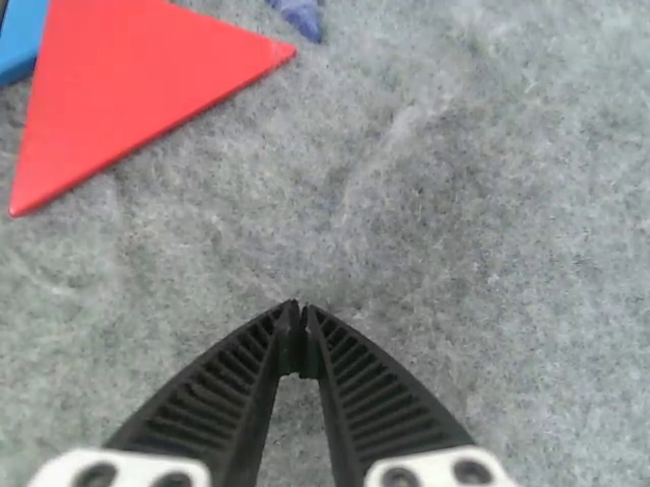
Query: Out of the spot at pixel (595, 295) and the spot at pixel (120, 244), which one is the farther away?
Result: Comparing the spot at pixel (120, 244) and the spot at pixel (595, 295), the more distant object is the spot at pixel (595, 295).
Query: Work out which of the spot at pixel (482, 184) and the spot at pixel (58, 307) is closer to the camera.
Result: Measured from the camera, the closer of the spot at pixel (482, 184) and the spot at pixel (58, 307) is the spot at pixel (58, 307).
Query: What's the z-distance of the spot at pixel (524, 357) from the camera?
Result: From the lens, the spot at pixel (524, 357) is about 15.6 cm away.
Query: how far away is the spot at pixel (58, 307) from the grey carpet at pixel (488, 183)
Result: The actual distance between the grey carpet at pixel (488, 183) and the spot at pixel (58, 307) is close to 14.1 cm.
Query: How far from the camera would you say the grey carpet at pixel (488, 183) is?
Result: From where the picture was taken, the grey carpet at pixel (488, 183) is about 16.1 cm away.
